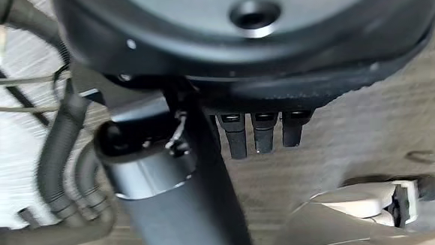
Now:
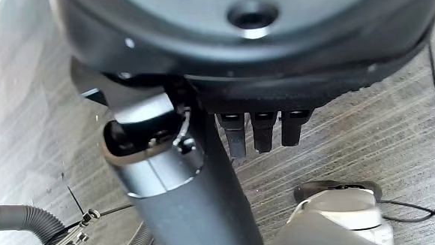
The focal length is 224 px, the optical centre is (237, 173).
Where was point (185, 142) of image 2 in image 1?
moved
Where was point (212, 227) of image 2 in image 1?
moved
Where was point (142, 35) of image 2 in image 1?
on the gripper
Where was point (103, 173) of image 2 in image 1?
hidden
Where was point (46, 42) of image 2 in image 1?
out of view
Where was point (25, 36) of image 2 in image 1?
out of view
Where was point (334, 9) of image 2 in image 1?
on the gripper
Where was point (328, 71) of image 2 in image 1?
on the gripper
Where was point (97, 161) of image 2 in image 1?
hidden
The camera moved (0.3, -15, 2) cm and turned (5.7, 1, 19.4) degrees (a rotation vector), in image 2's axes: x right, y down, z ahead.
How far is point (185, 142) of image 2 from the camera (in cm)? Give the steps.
Match in image 1: it moved, so can't triangulate
Depth by eye ≈ 5.9 cm
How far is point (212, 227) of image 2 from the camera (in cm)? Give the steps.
Match in image 1: it moved, so can't triangulate
Depth by eye ≈ 7.6 cm
